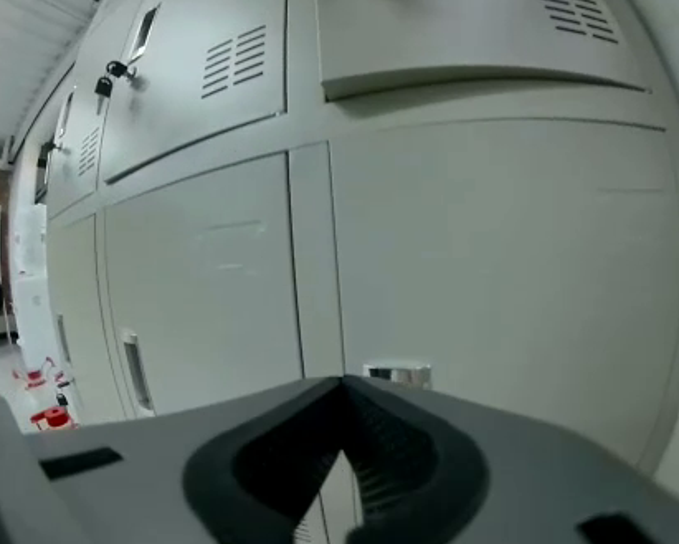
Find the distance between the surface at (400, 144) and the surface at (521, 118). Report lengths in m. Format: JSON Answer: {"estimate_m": 0.080}
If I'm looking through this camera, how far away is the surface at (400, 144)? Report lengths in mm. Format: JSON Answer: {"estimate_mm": 140}
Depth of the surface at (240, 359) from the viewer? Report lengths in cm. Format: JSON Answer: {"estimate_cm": 18.9}
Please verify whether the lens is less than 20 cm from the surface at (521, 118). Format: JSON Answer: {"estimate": true}
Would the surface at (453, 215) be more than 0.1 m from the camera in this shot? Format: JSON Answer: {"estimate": true}
